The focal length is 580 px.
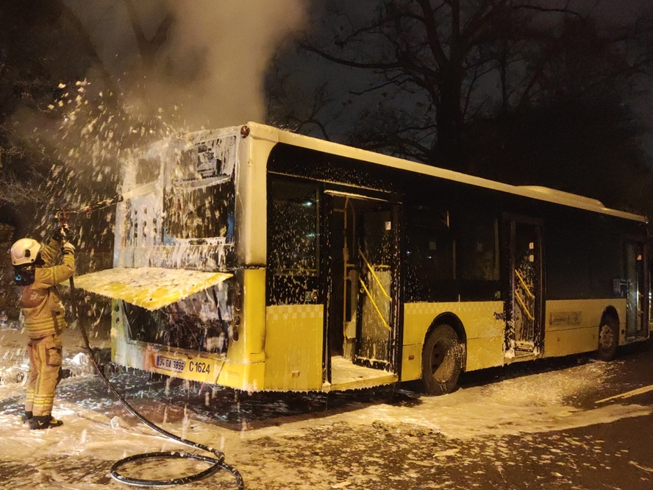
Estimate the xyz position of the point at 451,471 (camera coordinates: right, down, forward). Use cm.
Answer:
(106, 193, 502)

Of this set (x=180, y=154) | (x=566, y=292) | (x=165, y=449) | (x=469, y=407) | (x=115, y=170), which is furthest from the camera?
(x=115, y=170)

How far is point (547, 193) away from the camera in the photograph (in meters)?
11.0

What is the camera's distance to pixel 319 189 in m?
6.20

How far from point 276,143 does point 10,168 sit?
9.88 metres

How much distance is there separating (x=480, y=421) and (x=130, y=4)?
1542 cm

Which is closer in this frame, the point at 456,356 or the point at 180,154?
the point at 180,154

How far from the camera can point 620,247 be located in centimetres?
1246

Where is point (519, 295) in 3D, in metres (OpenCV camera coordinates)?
(3.31, 0.86, 10.19)

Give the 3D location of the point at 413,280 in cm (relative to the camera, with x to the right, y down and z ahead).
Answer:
(110, 45, 746)

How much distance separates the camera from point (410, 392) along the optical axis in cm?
815

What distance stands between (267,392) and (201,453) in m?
2.72

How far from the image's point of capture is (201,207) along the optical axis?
19.8ft

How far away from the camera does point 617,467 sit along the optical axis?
5357 mm

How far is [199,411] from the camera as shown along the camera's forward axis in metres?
6.64

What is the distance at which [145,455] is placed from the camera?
191 inches

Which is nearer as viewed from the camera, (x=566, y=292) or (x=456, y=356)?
(x=456, y=356)

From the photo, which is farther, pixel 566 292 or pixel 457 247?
pixel 566 292

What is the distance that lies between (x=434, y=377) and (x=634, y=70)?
19.6 meters

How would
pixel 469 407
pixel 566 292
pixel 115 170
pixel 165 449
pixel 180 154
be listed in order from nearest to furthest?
pixel 165 449 → pixel 180 154 → pixel 469 407 → pixel 566 292 → pixel 115 170

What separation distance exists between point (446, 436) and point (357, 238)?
114 inches

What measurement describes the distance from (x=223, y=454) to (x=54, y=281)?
239 centimetres

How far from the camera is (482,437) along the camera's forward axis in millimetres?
6138
